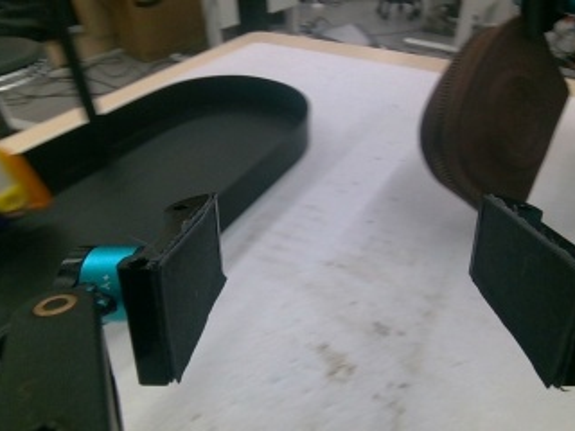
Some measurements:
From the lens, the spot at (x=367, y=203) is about 10.8in away.
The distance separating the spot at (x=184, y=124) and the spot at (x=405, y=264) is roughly 9.9in.
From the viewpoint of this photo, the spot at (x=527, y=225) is 3.2in away.
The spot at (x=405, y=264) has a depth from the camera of 9.0in.
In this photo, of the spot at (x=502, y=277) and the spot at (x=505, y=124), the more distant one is the spot at (x=505, y=124).
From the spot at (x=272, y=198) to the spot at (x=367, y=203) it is 2.7in.
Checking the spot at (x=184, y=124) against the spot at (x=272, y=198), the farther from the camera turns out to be the spot at (x=184, y=124).
